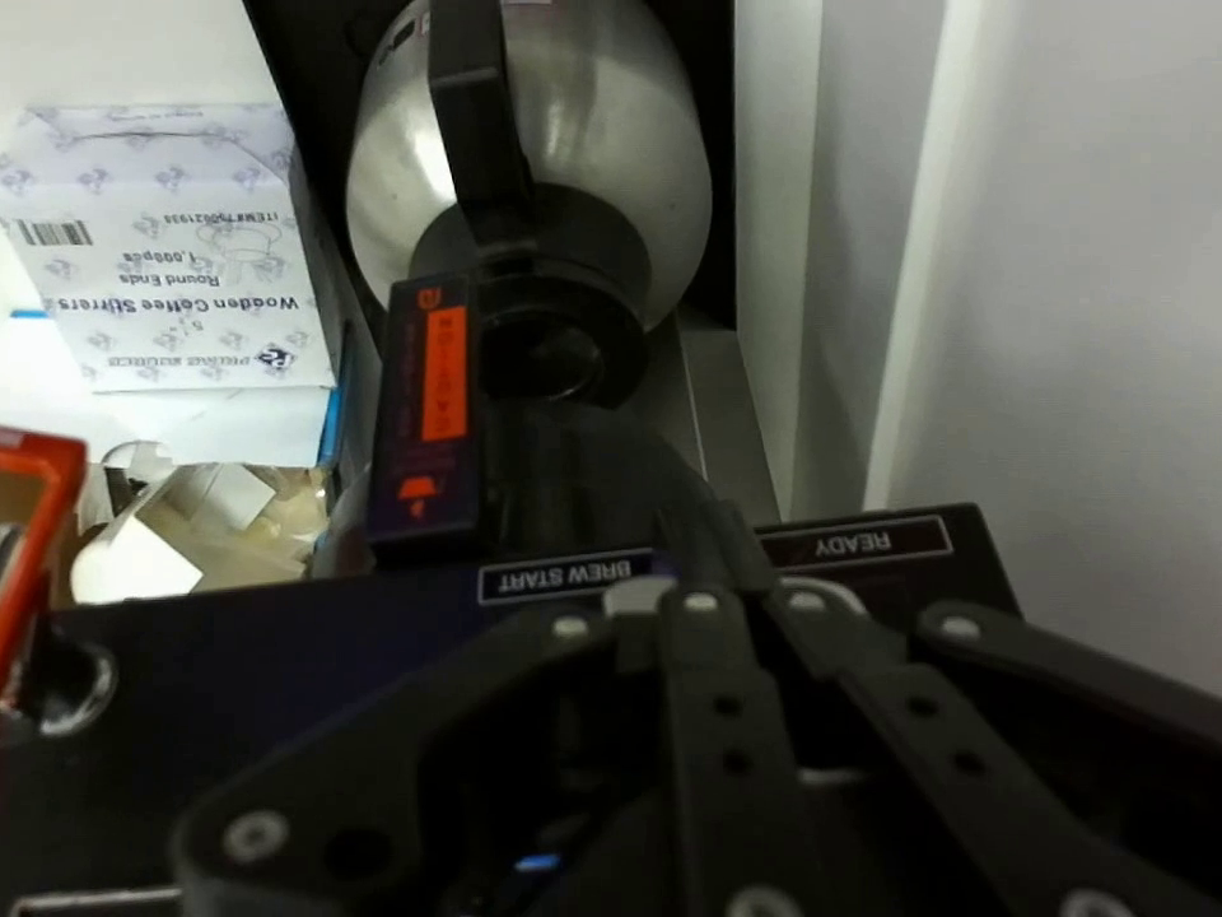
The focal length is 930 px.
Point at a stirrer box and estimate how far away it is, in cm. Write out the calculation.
Pixel: (168, 269)
Endpoints: (15, 251), (305, 249)
Apparent size = √((305 - 15)² + (251 - 249)²) = 290 px
Physical size ≈ 14.6 cm
Distance = focal length × physical size / apparent size = 930 × 14.6 / 290 = 46.8 cm
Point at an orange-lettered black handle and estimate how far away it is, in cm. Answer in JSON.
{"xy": [430, 408], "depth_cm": 21.3}
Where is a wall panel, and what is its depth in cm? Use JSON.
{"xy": [1106, 255], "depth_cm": 26.1}
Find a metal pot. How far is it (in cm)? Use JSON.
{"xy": [583, 116], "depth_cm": 38.2}
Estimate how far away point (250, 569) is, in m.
0.72
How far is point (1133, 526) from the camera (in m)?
0.28
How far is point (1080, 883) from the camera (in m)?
0.07
